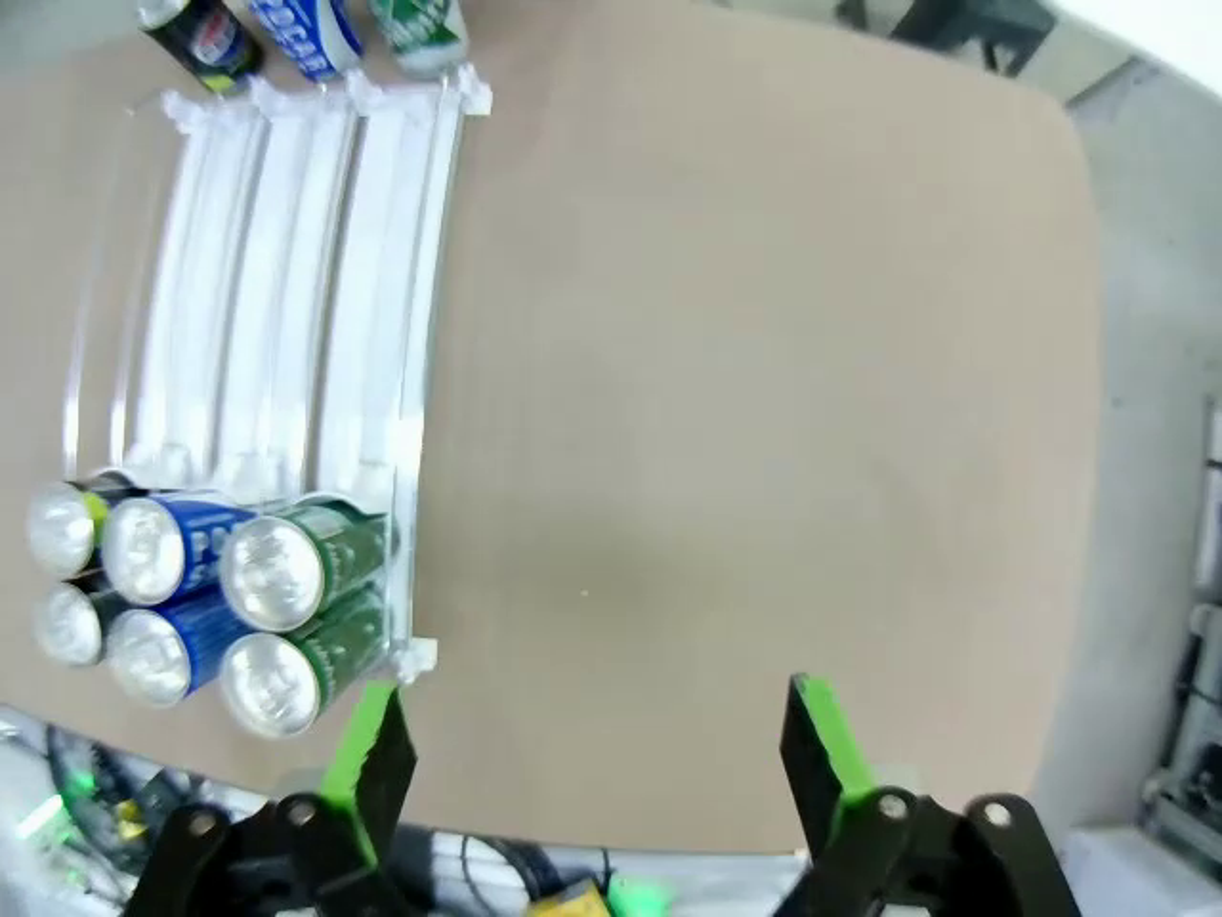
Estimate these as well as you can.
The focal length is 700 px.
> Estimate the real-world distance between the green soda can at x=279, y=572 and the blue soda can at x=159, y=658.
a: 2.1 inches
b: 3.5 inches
b: 3.5 inches
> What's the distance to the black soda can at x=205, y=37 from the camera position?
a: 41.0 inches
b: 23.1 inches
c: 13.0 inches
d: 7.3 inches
c: 13.0 inches
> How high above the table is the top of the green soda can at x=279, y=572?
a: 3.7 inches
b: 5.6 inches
b: 5.6 inches
